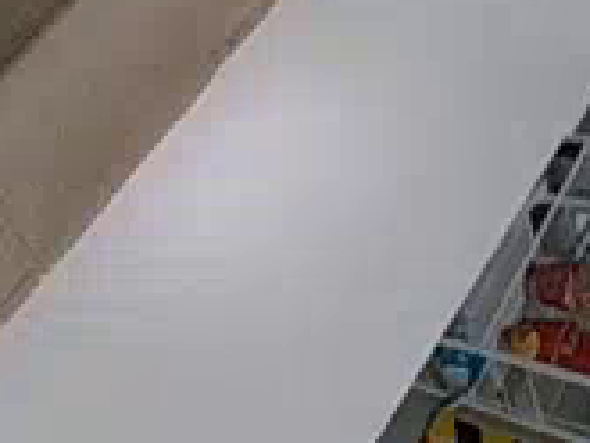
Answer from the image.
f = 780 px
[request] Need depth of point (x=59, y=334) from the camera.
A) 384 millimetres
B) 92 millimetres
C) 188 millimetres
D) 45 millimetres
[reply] A)
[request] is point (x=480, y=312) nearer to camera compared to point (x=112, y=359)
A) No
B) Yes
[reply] A)
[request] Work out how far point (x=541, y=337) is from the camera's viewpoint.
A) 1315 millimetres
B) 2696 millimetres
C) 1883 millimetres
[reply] C)
